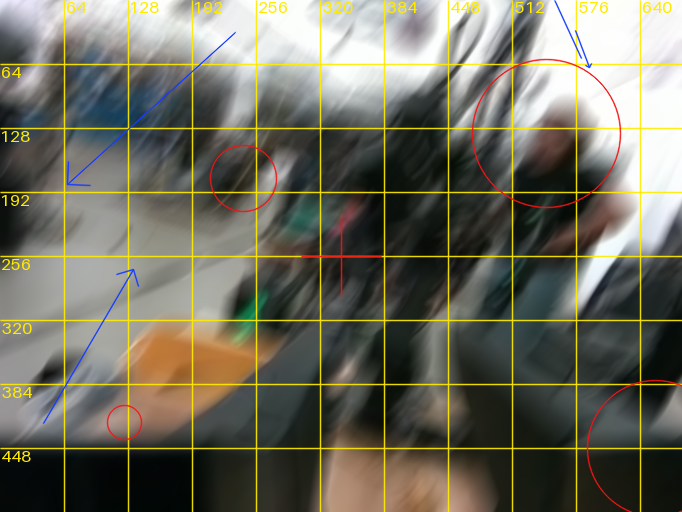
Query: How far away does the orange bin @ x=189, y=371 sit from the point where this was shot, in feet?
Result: 2.4ft.
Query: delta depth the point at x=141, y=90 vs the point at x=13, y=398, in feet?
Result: 12.7ft.
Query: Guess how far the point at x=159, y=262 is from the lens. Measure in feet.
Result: 12.5ft.
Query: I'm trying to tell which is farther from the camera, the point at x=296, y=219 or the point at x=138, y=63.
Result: The point at x=138, y=63.
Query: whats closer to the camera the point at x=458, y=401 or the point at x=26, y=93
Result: The point at x=458, y=401.
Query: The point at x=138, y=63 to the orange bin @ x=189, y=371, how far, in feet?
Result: 19.4ft.
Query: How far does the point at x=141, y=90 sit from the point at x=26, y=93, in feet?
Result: 7.0ft.
